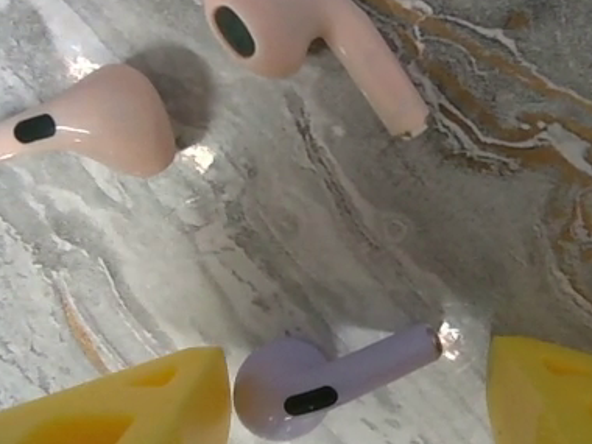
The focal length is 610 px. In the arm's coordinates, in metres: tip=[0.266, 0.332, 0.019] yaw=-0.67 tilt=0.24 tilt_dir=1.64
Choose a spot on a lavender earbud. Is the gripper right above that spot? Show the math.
Lavender earbud: at (326, 379)
Spot straight below the gripper: (357, 369)
Error right in the image ≈ -0.002 m
Error up in the image ≈ 0.003 m
Image right, in the arm's axes = (cos(yaw), sin(yaw)) = (cos(-0.67), sin(-0.67)) = (0.784, -0.621)
Image up, in the arm's axes = (-sin(yaw), cos(yaw)) = (0.621, 0.784)
Move = error right · image right + error up · image up = -0.002 · (0.784, -0.621) + 0.003 · (0.621, 0.784) = (0.000, 0.004) m
Target = tip + move = (0.266, 0.332) + (0.000, 0.004) = (0.266, 0.336) m
Length of the move = √(0.000² + 0.004²) = 0.004 m
Lined up (within 0.02 m)? 0.004 < 0.02, so yes
